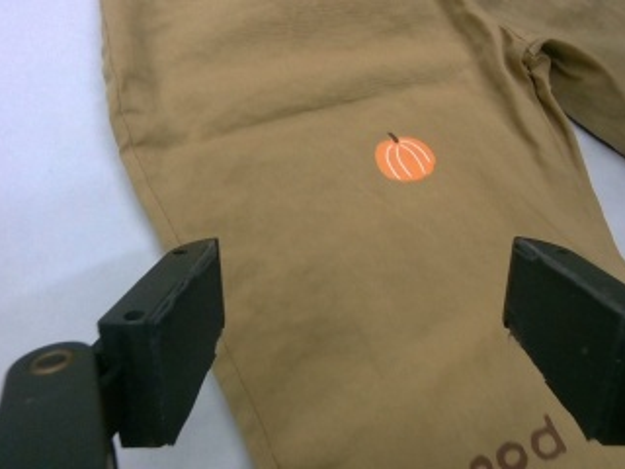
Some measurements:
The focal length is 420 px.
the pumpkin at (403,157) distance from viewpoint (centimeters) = 18.3
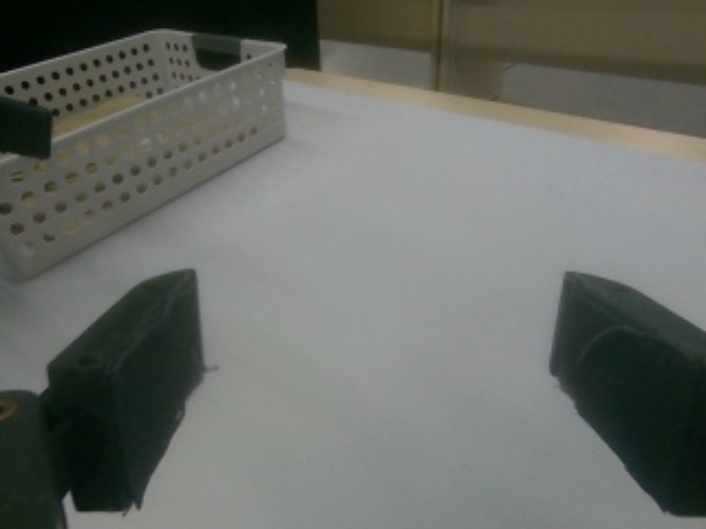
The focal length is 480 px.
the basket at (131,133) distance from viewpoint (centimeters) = 34.0
